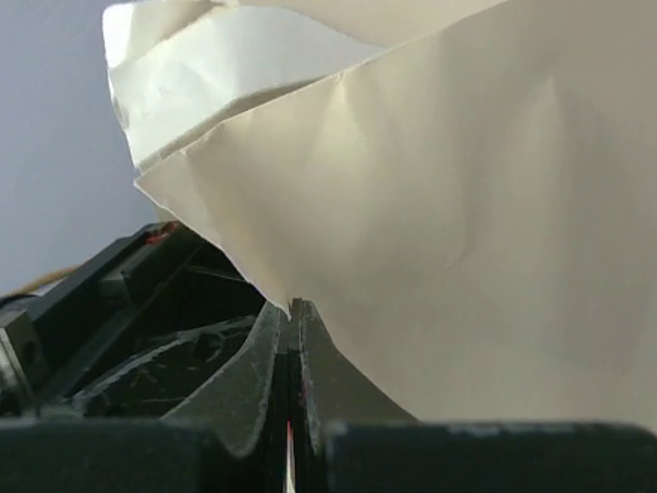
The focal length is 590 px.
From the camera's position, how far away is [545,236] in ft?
0.63

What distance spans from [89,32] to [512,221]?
689mm

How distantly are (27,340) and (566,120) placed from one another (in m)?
0.17

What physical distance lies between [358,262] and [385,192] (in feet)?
0.07

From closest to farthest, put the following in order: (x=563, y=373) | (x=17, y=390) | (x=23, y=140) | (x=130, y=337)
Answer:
(x=17, y=390) < (x=130, y=337) < (x=563, y=373) < (x=23, y=140)

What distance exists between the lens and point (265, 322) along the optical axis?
0.12m

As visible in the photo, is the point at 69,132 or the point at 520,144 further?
the point at 69,132

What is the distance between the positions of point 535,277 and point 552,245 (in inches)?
0.50

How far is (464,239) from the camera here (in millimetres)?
179

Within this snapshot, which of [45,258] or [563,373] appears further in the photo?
[45,258]

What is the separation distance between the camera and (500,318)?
18.6cm

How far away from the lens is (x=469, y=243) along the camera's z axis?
17.9 cm

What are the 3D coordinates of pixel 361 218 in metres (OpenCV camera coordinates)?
(0.009, -0.008, 0.166)

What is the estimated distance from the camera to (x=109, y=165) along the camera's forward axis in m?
0.77

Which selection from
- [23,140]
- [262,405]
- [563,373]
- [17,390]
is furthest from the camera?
[23,140]

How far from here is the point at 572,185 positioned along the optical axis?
0.19 meters

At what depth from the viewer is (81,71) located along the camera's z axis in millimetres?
721

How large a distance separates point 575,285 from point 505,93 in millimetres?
68

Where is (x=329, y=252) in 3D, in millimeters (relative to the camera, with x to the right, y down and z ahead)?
(0, 2, 163)

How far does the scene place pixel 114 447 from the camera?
0.109 feet

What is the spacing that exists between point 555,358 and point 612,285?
0.03 metres

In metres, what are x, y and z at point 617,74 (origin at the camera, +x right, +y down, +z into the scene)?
(0.099, -0.059, 0.202)
